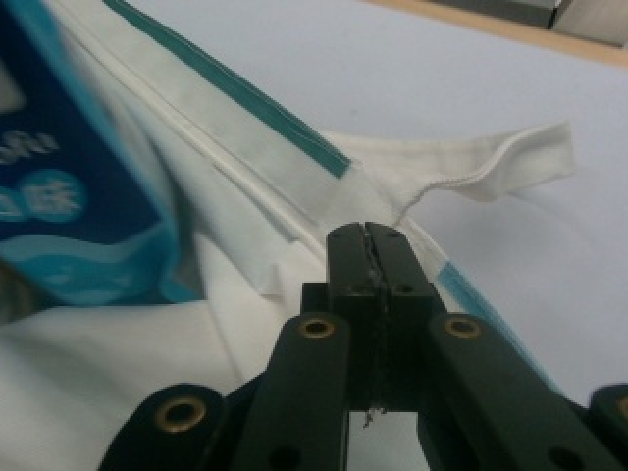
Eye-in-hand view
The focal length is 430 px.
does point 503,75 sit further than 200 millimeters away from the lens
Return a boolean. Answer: true
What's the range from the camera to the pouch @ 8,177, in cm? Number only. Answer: 11.5
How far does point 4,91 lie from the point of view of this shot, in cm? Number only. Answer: 9.8
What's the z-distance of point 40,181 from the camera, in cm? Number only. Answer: 11.7
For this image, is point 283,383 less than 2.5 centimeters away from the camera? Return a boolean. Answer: false
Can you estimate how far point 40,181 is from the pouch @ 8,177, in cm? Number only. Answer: 0.7
